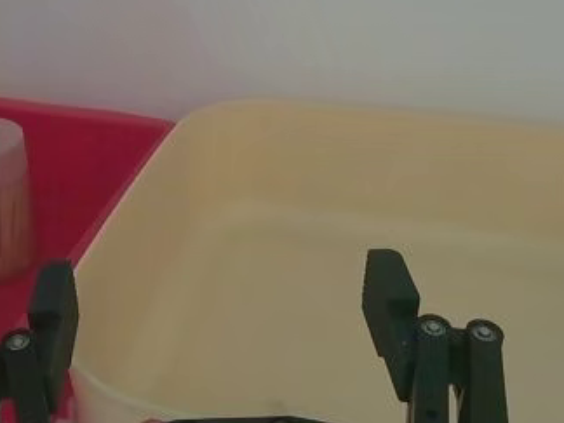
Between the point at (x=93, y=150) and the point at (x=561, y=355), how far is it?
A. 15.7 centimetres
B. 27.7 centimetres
B. 27.7 centimetres
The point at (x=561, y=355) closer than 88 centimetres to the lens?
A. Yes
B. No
A. Yes
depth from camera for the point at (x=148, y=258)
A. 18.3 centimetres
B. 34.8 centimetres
B. 34.8 centimetres
